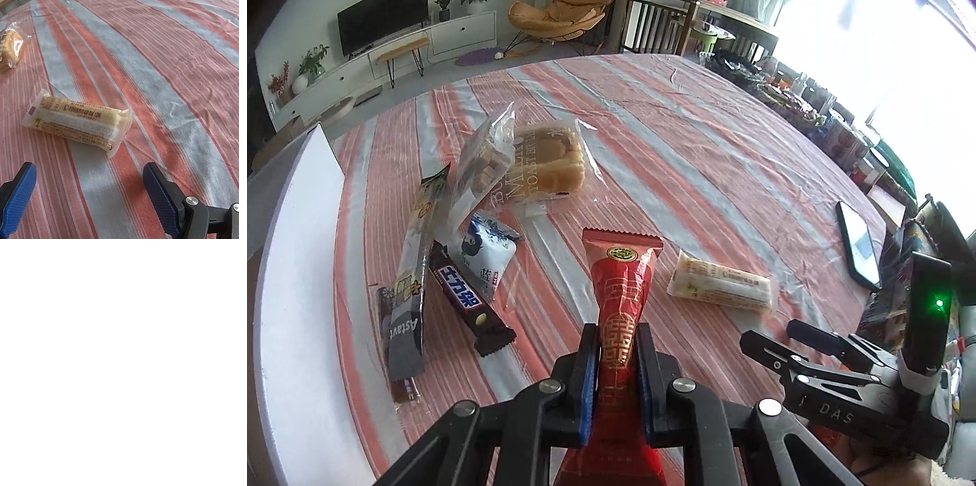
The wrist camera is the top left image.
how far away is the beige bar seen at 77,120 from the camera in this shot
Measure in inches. 5.4 inches
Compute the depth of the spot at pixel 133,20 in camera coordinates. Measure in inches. 8.9 inches
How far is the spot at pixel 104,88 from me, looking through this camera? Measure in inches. 6.7 inches
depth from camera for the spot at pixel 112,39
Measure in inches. 8.2 inches
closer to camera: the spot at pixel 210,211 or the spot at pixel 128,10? the spot at pixel 210,211
